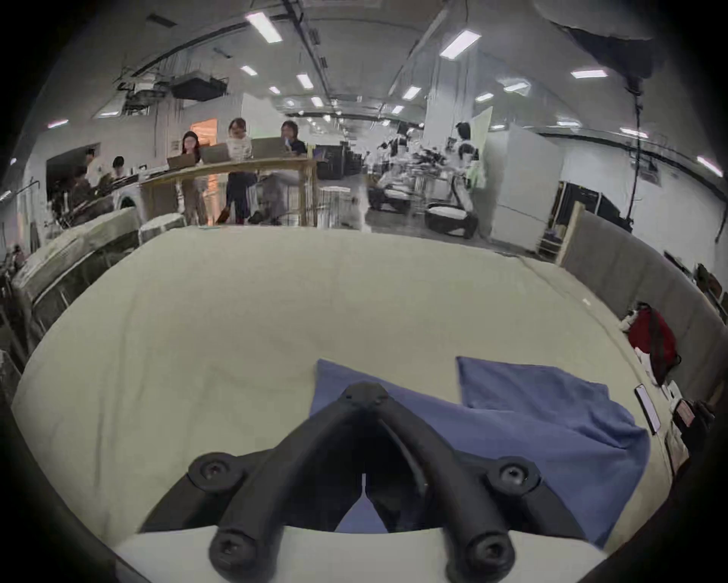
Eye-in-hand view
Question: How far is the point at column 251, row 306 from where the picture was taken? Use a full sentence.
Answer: Looking through the camera, the point at column 251, row 306 is about 34.8 cm away.

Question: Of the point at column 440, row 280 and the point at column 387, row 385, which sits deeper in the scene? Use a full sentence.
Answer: Of the point at column 440, row 280 and the point at column 387, row 385, the one farther from the camera is the point at column 440, row 280.

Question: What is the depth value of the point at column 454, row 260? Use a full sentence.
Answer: Relative to the camera, the point at column 454, row 260 sits at a depth of 64.3 cm.

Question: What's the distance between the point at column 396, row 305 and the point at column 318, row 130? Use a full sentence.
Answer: The straight-line distance between the point at column 396, row 305 and the point at column 318, row 130 is 800.3 cm.

